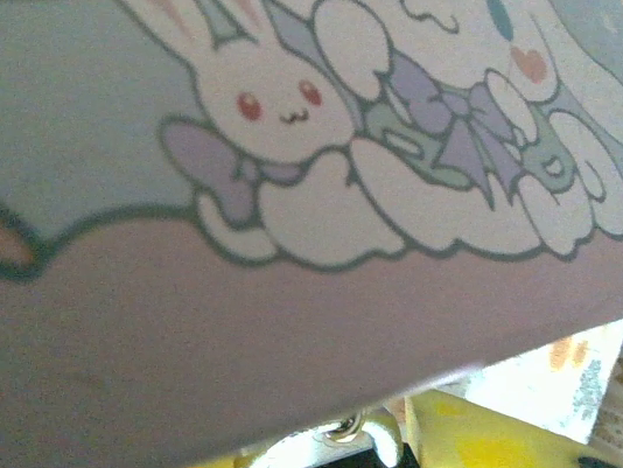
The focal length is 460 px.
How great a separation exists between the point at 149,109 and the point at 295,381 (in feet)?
0.111

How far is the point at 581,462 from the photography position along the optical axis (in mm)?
59

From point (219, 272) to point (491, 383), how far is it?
0.298m

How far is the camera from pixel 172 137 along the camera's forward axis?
0.050 m

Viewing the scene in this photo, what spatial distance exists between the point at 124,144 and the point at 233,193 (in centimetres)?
1.2

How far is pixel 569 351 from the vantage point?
0.363 meters

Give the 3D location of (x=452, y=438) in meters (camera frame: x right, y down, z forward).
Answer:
(0.021, 0.031, 0.067)

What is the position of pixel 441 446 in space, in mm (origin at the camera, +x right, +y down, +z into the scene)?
(19, 31, 64)

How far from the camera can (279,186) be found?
0.176 feet

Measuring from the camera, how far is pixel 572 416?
15.57 inches

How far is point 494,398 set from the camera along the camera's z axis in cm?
30.5

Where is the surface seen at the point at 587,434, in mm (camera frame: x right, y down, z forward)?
(271, 197, 429)

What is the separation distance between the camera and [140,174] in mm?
48

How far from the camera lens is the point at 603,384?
426mm

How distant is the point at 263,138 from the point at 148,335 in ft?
0.083

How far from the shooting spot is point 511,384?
1.037 ft

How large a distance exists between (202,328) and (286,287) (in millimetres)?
10
